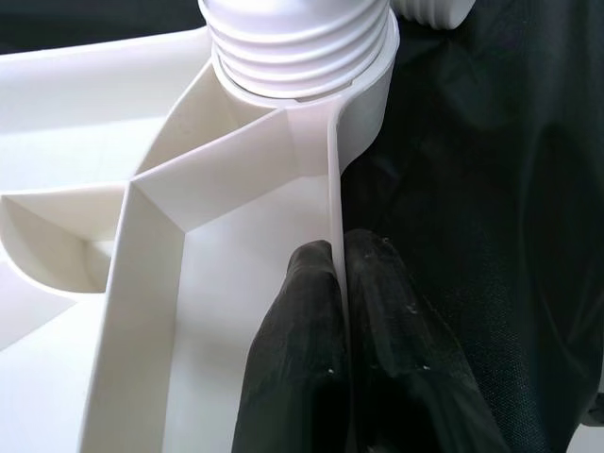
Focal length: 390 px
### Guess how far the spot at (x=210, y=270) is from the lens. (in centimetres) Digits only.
13.9

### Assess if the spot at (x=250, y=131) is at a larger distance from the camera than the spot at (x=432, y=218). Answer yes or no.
no

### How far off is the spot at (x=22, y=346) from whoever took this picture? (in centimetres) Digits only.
14.6

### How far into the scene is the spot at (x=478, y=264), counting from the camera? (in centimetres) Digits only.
13.5

